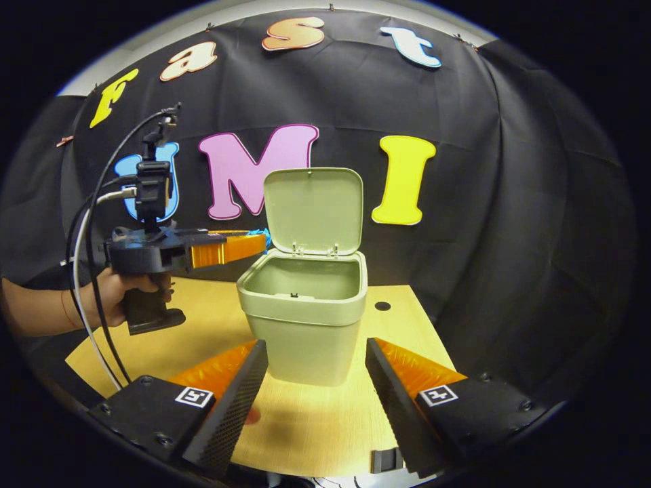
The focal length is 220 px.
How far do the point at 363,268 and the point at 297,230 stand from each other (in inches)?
6.35

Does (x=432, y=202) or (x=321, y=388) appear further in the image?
(x=432, y=202)

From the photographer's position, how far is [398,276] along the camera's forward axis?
0.749 meters

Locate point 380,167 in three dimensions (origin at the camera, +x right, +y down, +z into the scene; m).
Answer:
(0.151, -0.239, 0.557)

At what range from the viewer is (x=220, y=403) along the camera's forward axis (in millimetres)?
60

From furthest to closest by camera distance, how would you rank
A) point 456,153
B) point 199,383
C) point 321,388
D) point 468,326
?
point 468,326
point 456,153
point 321,388
point 199,383

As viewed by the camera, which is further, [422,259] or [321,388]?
[422,259]

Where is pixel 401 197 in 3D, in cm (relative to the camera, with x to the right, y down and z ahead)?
(21.8, -15.2, 59.4)

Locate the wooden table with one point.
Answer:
[314,427]

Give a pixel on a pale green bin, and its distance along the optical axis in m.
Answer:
(307, 319), 0.266 m

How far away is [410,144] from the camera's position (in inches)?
20.18

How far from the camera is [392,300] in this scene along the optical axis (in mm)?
689

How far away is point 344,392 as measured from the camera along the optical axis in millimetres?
346

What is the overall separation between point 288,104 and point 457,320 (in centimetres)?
98.4

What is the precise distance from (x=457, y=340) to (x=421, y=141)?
0.782m

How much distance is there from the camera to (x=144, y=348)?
1.279 feet

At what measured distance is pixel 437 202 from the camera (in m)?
0.594

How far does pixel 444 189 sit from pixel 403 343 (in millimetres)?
502

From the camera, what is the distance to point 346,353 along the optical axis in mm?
298
